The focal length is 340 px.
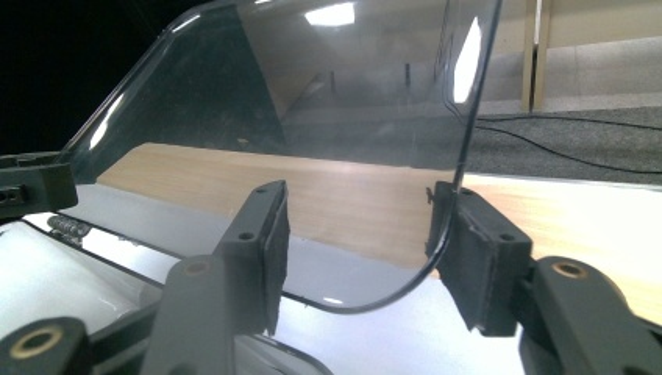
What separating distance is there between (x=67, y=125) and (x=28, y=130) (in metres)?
0.104

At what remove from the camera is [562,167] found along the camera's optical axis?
1.030m

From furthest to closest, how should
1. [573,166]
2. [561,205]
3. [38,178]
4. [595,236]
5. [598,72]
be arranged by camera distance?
[598,72]
[573,166]
[561,205]
[595,236]
[38,178]

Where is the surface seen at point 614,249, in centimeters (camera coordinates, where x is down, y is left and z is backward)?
(3.5, -15.9, -18.8)

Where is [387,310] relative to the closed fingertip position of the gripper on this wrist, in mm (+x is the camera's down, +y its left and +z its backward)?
(59, -22, -68)

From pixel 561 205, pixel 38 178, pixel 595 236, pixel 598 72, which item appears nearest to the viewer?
pixel 38 178

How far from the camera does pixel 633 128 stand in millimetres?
1055

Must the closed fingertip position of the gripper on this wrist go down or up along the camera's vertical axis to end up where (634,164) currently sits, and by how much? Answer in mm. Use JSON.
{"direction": "up", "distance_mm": 69}

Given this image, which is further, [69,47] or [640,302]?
[69,47]

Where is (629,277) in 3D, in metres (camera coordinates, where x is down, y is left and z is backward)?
(0.047, -0.157, -0.176)

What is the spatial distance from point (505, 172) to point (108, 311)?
1.125m

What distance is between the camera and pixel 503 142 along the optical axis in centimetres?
118.4

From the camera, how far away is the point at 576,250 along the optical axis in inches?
7.66

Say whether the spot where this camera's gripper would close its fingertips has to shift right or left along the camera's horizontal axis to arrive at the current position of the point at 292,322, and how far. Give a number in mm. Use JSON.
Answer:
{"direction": "left", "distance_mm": 30}

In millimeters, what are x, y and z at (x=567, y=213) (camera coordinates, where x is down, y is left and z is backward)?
(17, -150, -213)

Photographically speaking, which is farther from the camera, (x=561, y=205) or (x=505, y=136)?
(x=505, y=136)

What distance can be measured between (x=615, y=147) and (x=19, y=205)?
52.85 inches

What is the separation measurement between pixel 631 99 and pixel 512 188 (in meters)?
1.288

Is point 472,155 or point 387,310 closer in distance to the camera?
point 387,310

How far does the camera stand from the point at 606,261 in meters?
0.185

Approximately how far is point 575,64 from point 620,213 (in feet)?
4.268

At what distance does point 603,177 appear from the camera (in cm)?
96.7

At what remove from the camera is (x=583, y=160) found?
1.028m

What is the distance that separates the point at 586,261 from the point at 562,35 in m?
1.130

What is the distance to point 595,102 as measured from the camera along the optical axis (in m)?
1.174

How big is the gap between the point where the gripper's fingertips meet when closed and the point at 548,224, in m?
0.164

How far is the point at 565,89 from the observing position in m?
1.241
